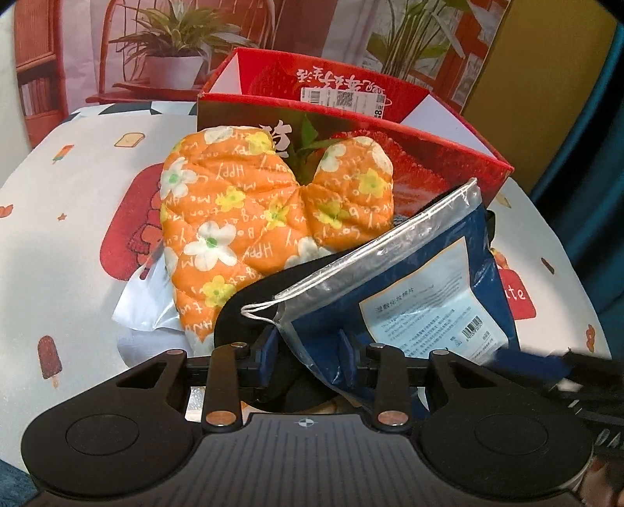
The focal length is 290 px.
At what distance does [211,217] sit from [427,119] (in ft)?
1.13

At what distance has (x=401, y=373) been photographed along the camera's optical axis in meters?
0.08

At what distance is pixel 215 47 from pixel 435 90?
0.50m

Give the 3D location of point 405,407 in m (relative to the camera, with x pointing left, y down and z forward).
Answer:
(-0.024, 0.035, 0.062)

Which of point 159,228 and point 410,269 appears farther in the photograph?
point 159,228

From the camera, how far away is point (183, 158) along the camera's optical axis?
6.40 inches

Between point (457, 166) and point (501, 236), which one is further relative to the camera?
point (501, 236)

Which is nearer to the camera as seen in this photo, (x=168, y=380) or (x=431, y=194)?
(x=168, y=380)

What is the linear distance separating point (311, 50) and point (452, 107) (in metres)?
0.37

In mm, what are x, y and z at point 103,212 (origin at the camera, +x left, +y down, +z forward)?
(204, -50, 237)

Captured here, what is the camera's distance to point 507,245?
1.143 ft

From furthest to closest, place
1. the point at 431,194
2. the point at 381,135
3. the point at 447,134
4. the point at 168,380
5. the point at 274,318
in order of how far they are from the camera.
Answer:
the point at 447,134
the point at 431,194
the point at 381,135
the point at 274,318
the point at 168,380

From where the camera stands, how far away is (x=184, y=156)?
16.3cm

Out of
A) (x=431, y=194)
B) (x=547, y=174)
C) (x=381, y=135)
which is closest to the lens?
(x=381, y=135)

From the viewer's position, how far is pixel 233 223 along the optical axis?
15.7cm

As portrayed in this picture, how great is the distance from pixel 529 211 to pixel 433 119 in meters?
0.30

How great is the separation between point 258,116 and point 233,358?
0.16 metres

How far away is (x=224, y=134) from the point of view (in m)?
0.17

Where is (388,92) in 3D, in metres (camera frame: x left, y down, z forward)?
(-0.116, -0.245, 0.359)

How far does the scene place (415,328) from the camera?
134 millimetres

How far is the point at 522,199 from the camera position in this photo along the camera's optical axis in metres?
0.47

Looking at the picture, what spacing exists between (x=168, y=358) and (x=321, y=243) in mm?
104

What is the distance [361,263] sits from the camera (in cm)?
12.8
